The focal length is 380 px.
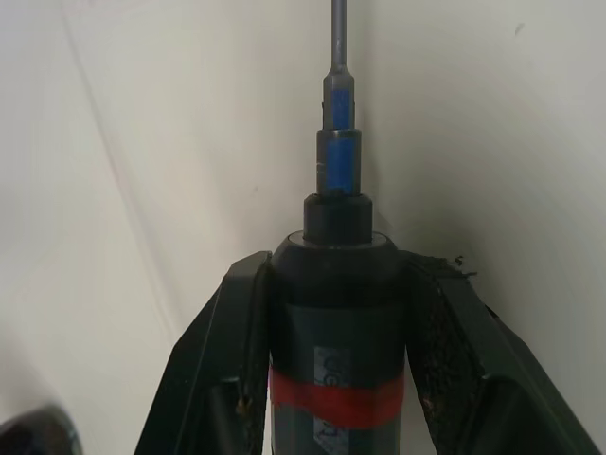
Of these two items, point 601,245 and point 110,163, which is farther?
point 110,163

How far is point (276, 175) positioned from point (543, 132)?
73 mm

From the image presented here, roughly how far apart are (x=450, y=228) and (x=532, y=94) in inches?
1.42

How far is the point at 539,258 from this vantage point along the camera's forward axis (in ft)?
0.283

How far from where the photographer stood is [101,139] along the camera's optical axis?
0.541ft

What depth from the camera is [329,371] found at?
3.12 inches

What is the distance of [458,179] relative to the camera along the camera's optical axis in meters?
0.093

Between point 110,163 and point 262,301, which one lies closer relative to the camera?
point 262,301

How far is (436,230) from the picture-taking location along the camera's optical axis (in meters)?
0.094

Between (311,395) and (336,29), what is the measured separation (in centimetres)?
8.4

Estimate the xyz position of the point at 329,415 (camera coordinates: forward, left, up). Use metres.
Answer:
(0.080, -0.006, -0.040)

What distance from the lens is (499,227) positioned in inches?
3.52

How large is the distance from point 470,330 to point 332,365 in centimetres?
3.0

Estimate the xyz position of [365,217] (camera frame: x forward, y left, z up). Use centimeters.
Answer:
(8.5, -1.4, 0.3)

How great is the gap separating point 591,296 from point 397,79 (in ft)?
0.225

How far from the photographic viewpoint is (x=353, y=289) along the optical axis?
3.04 inches

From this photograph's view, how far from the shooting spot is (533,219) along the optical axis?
0.087 metres

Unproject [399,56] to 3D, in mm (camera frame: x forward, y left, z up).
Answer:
(95, -25, 44)

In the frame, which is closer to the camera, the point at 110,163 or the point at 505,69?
the point at 505,69

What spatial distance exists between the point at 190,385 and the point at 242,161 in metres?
0.082

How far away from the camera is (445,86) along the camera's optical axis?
0.303ft
